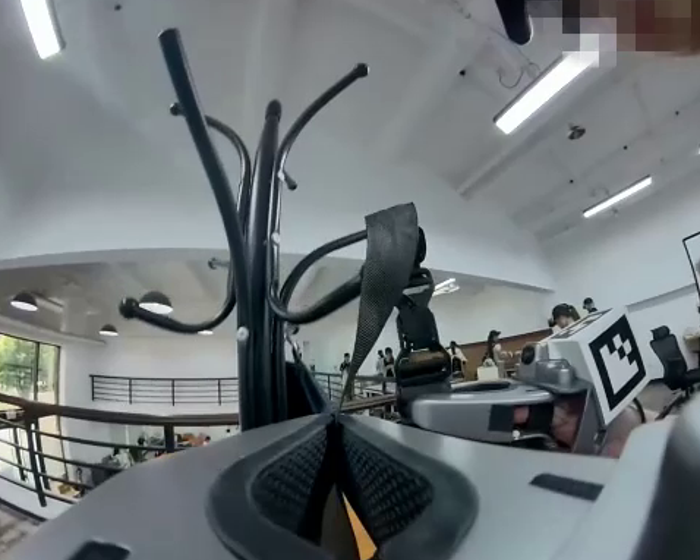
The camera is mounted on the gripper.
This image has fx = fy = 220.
Guess how far the hook at (337, 295) is from the lens. [cm] Answer: 17 cm
How far is pixel (356, 261) from where the picture was taken? [cm] Answer: 191 cm
Need the camera-distance difference: pixel (157, 405) minus pixel (141, 204). [cm] Answer: 299 cm
Depth to pixel (213, 374), please. [cm] Answer: 521 cm
What's the depth to pixel (428, 181)? [cm] Answer: 265 cm
How much distance lies between pixel (341, 132) and pixel (356, 261), point to point? [cm] Answer: 148 cm
How far is pixel (341, 132) from where the picture was taken? [cm] Answer: 221 cm
